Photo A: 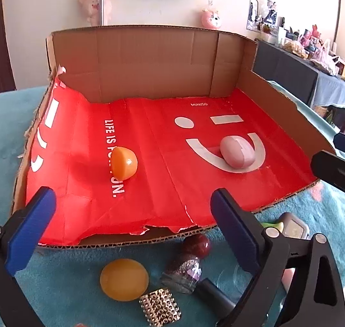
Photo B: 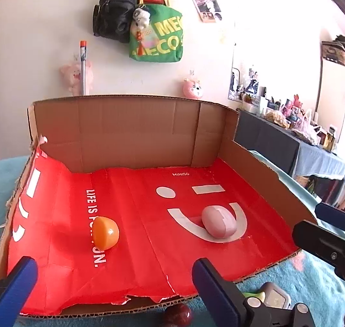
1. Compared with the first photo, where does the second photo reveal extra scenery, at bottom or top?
top
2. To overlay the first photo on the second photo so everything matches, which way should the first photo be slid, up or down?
down
